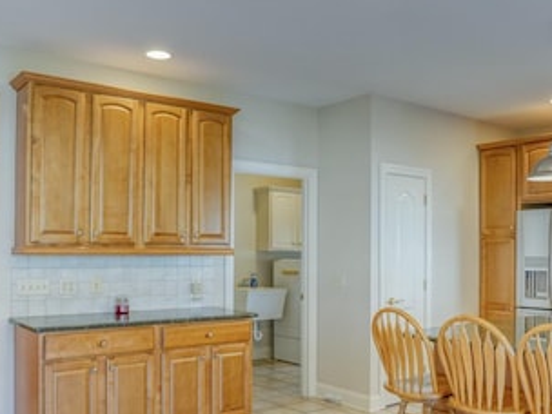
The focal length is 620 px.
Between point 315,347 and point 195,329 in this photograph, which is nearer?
point 195,329

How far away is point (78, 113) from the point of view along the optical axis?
4.30 m

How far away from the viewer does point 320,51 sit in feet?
14.0

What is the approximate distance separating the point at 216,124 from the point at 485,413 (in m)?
2.99

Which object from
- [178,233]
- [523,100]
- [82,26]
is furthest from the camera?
[523,100]

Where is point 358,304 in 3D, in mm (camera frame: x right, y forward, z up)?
(721, 5314, -844)

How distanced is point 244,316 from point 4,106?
2.14 metres

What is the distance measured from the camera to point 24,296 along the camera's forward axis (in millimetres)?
4312

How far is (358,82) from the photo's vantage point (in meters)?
5.03

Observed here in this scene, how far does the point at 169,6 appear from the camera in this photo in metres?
3.56

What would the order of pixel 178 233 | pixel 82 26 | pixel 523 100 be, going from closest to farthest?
pixel 82 26, pixel 178 233, pixel 523 100

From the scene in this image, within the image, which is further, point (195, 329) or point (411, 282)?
point (411, 282)

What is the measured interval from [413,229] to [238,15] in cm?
274

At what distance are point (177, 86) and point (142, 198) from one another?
1096 mm

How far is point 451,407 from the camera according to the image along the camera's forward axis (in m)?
3.25

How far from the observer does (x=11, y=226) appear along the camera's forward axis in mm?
4279

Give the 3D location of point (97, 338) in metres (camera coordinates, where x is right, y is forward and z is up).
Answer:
(-1.11, 3.96, -0.83)

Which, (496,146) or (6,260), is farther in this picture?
(496,146)

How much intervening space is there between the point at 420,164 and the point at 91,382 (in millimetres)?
3378

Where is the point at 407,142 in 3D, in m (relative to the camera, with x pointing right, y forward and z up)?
(1.20, 5.61, 0.57)

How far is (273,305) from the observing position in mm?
7170

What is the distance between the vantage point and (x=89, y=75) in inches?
185

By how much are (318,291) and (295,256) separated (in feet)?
5.65
